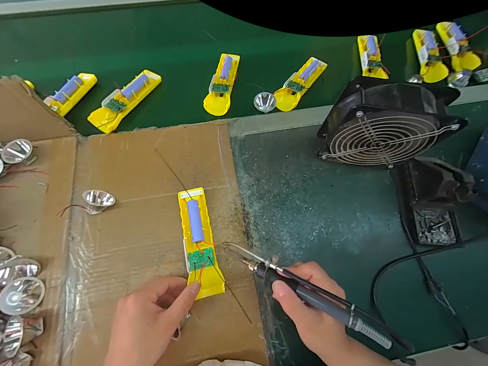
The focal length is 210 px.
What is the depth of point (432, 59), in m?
0.424
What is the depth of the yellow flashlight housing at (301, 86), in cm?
43.7
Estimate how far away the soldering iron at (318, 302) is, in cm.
24.3
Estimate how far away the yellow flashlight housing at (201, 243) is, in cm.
32.1
